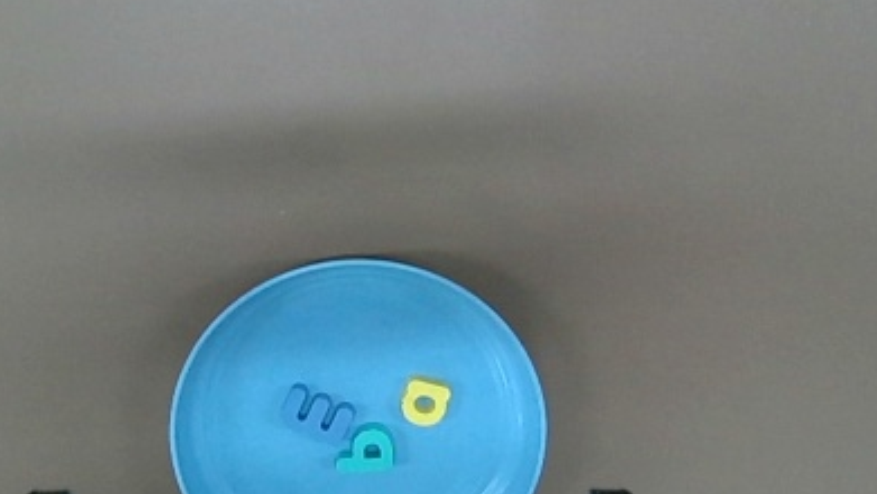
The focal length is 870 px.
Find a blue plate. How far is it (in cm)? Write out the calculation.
Position in the image: (359, 407)
Endpoints: (171, 431), (546, 431)
Apparent size = 546 - 171 = 375 px
Real size ≈ 19.8 cm
Distance = focal length × real size / apparent size = 870 × 19.8 / 375 = 45.9 cm
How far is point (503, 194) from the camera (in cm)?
45.9
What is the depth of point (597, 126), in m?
0.45
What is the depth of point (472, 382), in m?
0.47
